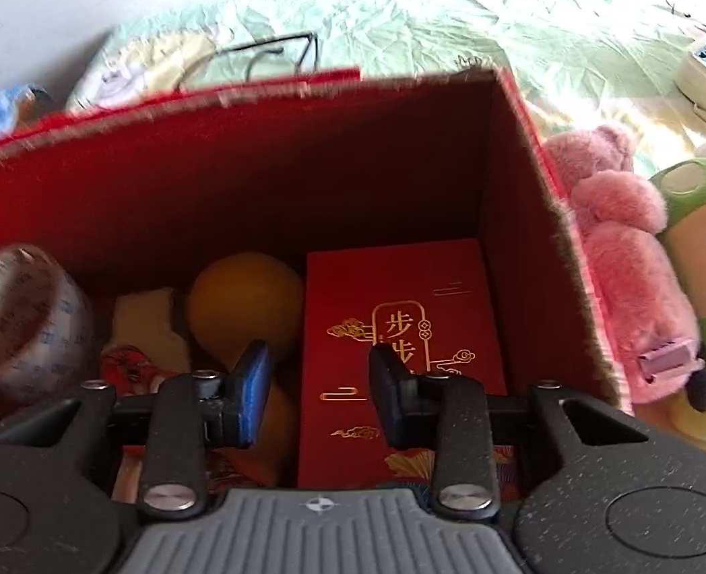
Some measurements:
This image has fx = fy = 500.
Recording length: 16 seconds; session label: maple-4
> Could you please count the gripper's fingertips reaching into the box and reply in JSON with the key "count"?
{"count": 2}
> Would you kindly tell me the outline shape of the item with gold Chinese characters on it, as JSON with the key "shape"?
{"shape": "rectangle"}
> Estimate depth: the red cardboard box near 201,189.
20.7 cm
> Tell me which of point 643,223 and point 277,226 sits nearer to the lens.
point 643,223
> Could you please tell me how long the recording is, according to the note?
16 seconds
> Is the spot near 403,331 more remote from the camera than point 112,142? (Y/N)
Y
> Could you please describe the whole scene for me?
A dark gripper is reaching into an open red cardboard box that holds a red item with gold decoration, a yellow-orange rounded object, a roll that looks like tape and a few other things. The box appears to rest on a pale green, wrinkled cloth. A fluffy pink plush toy lies to the right of the box.
